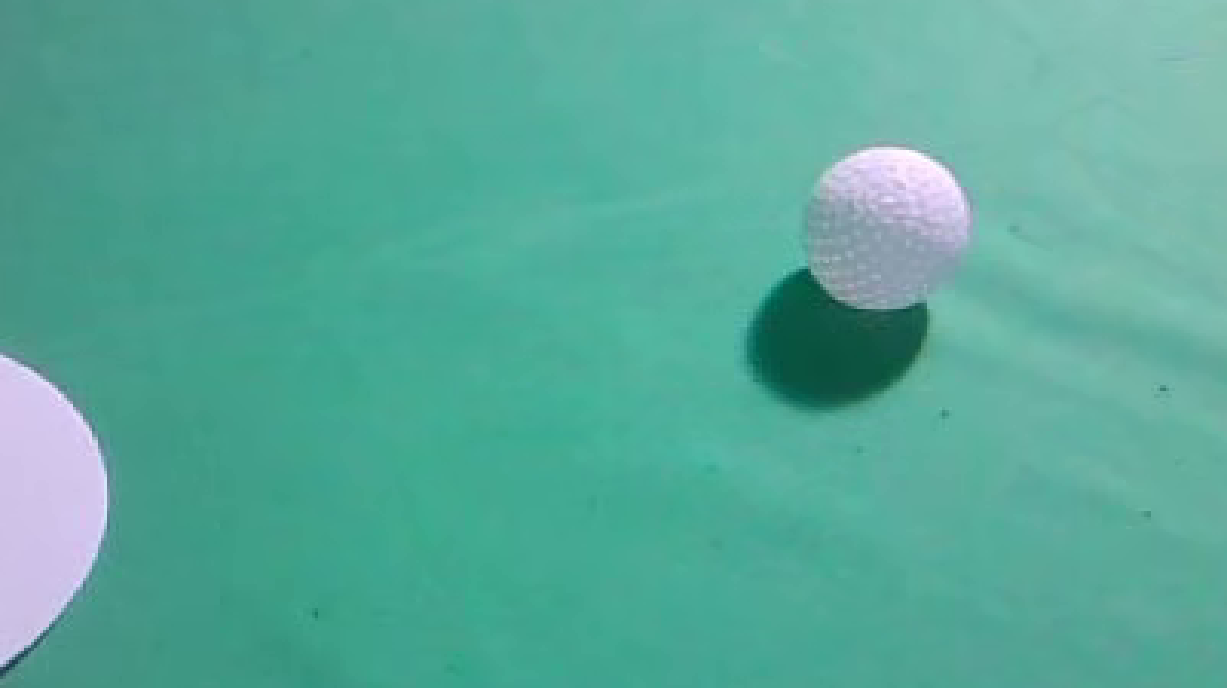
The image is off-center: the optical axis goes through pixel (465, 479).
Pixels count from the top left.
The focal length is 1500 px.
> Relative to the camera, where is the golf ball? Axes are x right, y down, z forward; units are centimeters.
[10.1, -6.1, 36.0]
